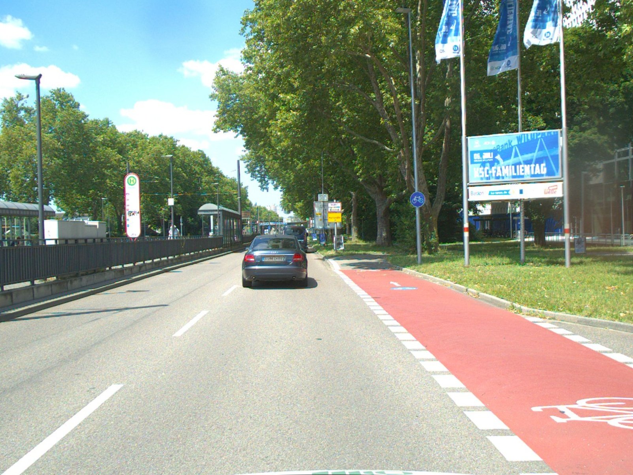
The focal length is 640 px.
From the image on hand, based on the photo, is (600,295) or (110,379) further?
(600,295)

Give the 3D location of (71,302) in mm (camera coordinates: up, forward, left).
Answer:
(-1365, 14164, 5398)

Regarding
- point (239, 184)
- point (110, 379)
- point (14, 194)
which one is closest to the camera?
point (110, 379)

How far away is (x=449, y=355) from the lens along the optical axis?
7876 mm

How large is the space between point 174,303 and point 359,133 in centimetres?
2503

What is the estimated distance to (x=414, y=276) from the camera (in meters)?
21.3

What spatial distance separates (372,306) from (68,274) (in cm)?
802

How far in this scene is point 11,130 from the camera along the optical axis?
7471 cm

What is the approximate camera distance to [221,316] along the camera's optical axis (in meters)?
11.6

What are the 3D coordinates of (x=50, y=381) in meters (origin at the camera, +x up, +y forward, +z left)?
(-1.42, 6.65, 2.74)

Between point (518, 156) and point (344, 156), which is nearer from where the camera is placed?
point (518, 156)

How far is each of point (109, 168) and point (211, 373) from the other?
253ft

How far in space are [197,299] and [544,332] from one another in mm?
7958

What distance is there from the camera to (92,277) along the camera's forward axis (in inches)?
686

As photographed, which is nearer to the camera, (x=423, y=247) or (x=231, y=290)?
(x=231, y=290)

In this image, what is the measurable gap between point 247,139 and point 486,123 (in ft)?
94.6

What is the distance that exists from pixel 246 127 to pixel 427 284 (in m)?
36.5

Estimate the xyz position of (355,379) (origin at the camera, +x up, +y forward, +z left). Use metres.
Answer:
(-1.41, 6.69, -0.41)

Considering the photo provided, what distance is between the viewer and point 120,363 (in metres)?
7.54

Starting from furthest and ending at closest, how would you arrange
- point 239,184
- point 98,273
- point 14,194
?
1. point 14,194
2. point 239,184
3. point 98,273

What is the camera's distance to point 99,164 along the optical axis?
79781 millimetres

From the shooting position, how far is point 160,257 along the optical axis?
26.5m

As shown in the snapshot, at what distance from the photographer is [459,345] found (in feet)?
28.5
